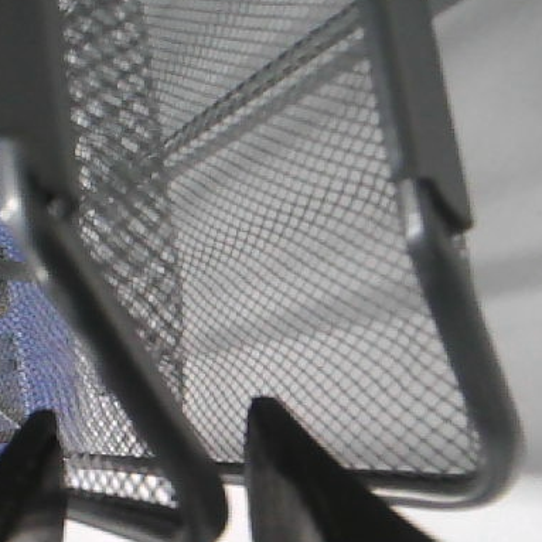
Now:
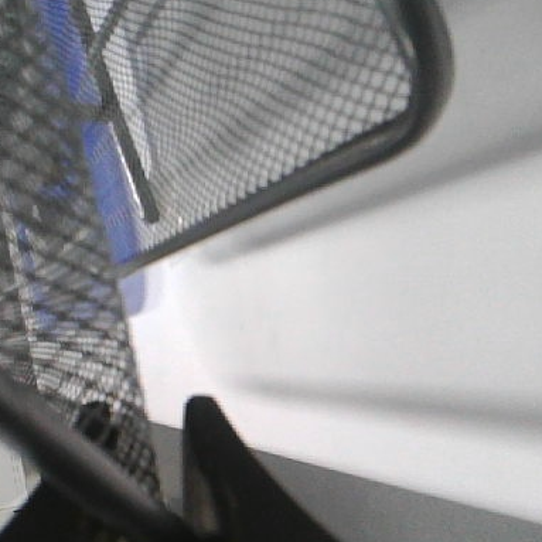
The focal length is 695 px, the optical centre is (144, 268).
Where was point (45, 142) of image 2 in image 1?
moved
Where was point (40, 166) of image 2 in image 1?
moved
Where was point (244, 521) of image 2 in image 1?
on the gripper
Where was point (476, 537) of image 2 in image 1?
out of view
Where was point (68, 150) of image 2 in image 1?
moved
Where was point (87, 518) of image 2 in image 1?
on the gripper
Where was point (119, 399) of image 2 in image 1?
moved
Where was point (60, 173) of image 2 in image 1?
moved
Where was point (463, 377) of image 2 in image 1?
out of view
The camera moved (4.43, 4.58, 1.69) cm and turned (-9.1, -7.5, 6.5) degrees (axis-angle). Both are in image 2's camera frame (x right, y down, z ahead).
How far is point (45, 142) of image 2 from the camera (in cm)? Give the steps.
Match in image 1: it moved, so can't triangulate
Depth by eye ≈ 7.8 cm
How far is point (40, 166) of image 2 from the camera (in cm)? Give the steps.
Match in image 1: it moved, so can't triangulate
Depth by eye ≈ 7.7 cm
